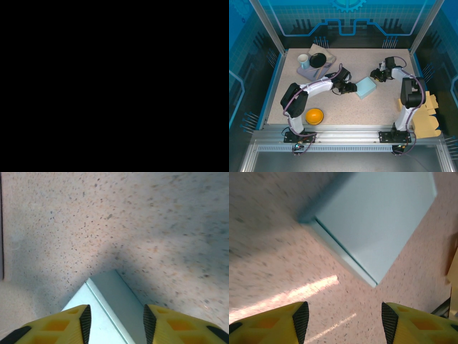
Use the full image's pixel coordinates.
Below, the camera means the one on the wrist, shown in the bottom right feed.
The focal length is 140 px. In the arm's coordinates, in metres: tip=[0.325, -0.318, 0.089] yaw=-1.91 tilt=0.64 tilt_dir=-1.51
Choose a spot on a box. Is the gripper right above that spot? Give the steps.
Box: pixel (379, 218)
Going straight down, the gripper lands at: (306, 274)
Offset right in the picture ≈ 0.065 m
Offset up in the picture ≈ 0.060 m
Picture right, in the arm's axes = (cos(yaw), sin(yaw)) = (cos(-1.91), sin(-1.91)) = (-0.333, -0.943)
Picture up, in the arm's axes = (-sin(yaw), cos(yaw)) = (0.943, -0.333)
Move = offset right × picture right + offset up × picture up = 0.065 × (-0.333, -0.943) + 0.060 × (0.943, -0.333) = (0.035, -0.081) m
New position = tip + move = (0.325, -0.318) + (0.035, -0.081) = (0.360, -0.399) m
Length of the move = √(0.035² + (-0.081)²) = 0.088 m
Lined up (within 0.02 m)? 0.088 ≥ 0.02, so no
